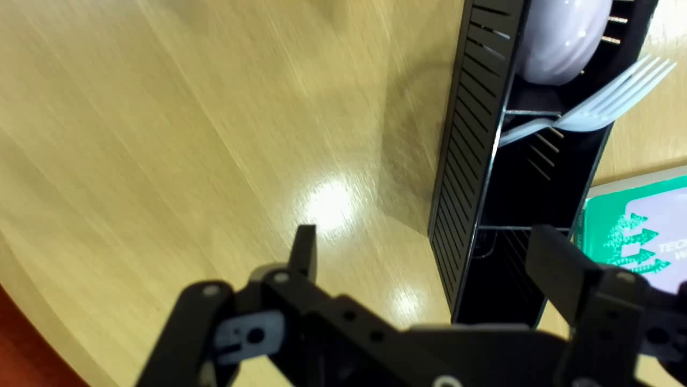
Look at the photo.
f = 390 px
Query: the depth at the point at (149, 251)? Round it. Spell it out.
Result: Fifteen inches.
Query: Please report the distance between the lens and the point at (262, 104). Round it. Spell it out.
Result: Twelve inches.
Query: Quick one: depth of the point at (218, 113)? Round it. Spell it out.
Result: Twelve inches.
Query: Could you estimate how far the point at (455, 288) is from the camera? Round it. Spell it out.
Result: Eleven inches.
